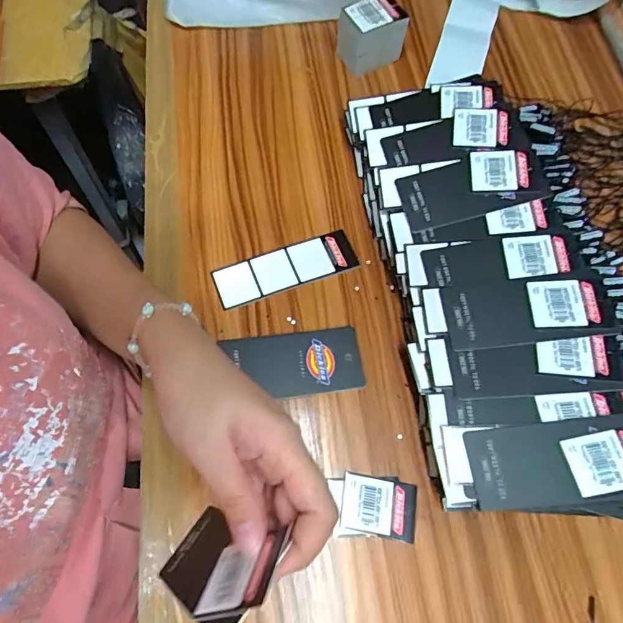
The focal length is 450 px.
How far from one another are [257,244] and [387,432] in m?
0.18

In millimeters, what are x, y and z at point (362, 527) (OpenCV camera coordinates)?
(32, 147, 312)

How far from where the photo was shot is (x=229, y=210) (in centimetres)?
39.0

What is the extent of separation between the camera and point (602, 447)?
30.8 centimetres

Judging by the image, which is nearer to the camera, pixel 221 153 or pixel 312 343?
pixel 312 343

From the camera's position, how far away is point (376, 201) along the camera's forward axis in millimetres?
402

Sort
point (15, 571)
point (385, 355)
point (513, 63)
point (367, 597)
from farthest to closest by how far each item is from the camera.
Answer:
point (513, 63), point (385, 355), point (367, 597), point (15, 571)

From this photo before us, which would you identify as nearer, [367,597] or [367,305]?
[367,597]

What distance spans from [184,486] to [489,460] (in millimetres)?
207

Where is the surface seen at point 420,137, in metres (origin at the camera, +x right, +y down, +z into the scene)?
(0.088, -0.147, 0.400)

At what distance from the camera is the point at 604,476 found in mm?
304

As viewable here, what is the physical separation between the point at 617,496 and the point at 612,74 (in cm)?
40.7

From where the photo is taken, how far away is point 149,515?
12.02 inches

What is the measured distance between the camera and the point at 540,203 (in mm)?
376

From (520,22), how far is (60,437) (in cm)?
58.8

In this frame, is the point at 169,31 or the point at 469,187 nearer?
the point at 469,187

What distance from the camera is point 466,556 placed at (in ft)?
1.03

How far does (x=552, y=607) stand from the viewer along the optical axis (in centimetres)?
31.0

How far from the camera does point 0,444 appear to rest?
202 mm

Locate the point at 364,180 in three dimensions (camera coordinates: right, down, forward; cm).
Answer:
(4.4, -11.9, 42.1)

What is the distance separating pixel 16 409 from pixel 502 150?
39.2cm

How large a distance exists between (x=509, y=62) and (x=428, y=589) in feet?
1.69

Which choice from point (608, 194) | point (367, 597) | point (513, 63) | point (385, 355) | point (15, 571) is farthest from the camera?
point (513, 63)
